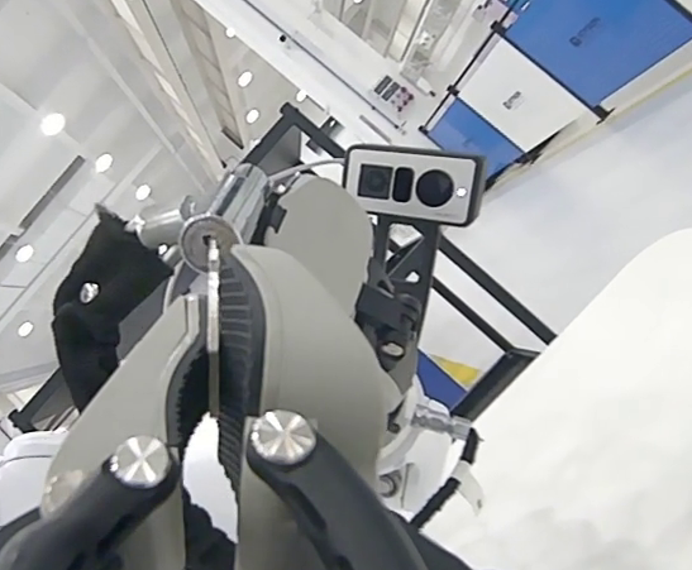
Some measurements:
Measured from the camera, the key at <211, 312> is 12 centimeters away.
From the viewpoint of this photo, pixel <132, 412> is 9 centimeters away.
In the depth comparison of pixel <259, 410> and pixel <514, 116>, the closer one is pixel <259, 410>.
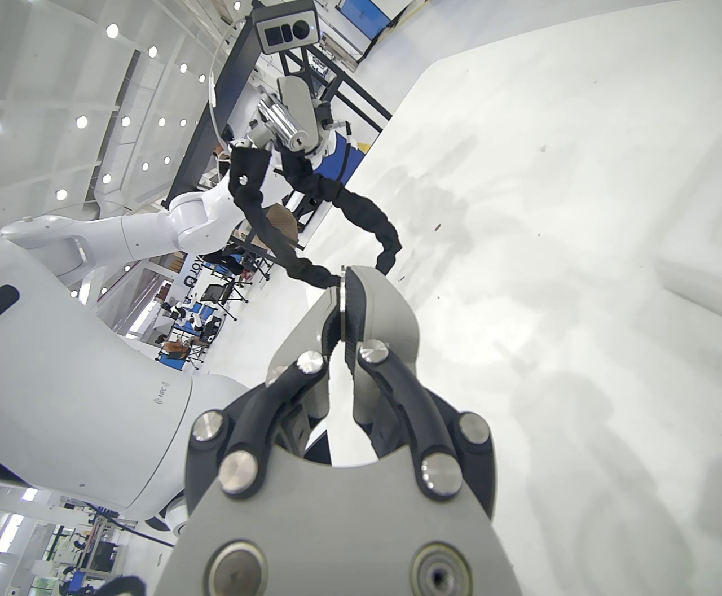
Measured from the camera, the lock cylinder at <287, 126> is 22 centimeters away.
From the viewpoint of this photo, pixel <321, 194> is 28 centimeters away.
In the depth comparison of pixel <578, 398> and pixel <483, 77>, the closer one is pixel <578, 398>.
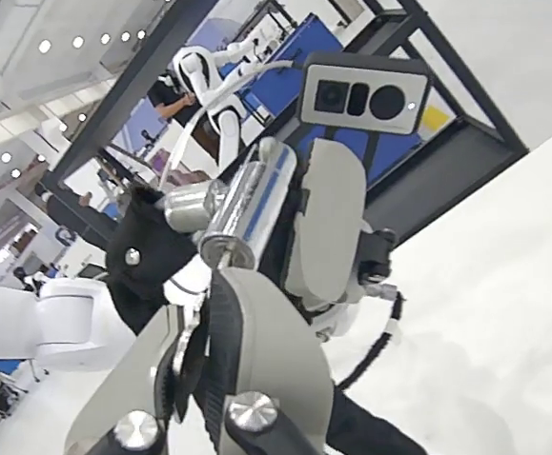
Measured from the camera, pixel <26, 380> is 508 centimeters away.
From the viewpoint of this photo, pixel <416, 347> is 48 centimeters away.
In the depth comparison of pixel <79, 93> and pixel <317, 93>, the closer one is pixel <317, 93>.
